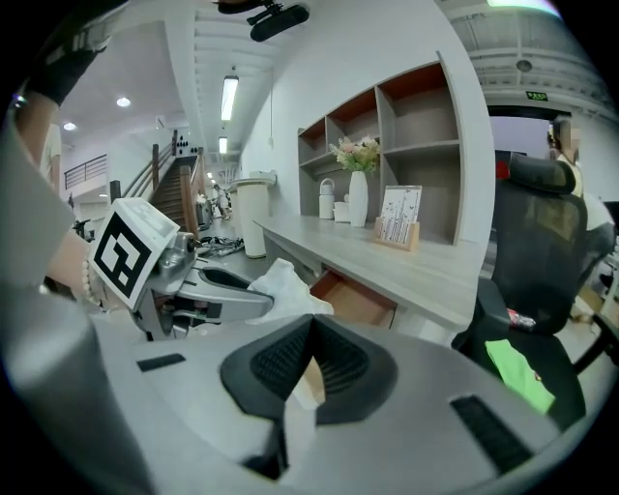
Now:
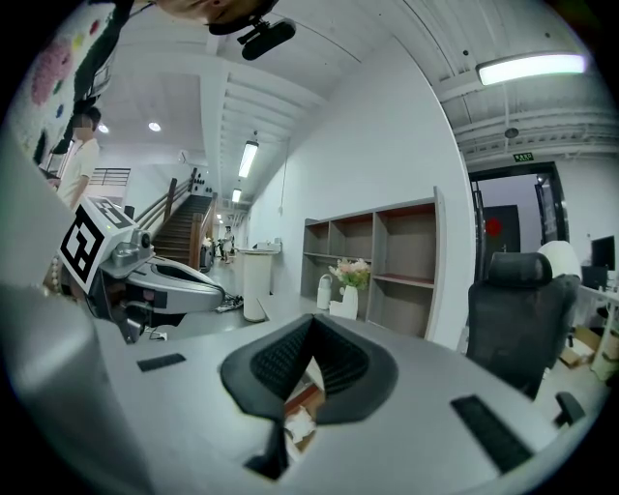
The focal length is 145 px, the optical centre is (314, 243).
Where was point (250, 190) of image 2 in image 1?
[237, 137]
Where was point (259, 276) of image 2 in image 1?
[256, 208]
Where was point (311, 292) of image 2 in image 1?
[312, 210]
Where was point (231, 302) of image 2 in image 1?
[233, 245]
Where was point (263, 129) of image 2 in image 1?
[242, 62]
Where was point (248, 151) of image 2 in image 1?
[227, 86]
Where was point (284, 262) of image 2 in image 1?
[281, 193]
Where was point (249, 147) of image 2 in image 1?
[228, 82]
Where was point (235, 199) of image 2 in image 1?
[222, 150]
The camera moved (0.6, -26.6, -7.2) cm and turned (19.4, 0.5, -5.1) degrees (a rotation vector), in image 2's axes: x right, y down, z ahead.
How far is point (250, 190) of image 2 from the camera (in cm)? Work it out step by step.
Match in image 1: (237, 137)
Lens distortion: too large to triangulate
Depth by eye ≈ 425.9 cm
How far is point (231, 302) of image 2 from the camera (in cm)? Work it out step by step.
Match in image 1: (233, 245)
Lens distortion: too large to triangulate
Depth by eye ≈ 167.9 cm
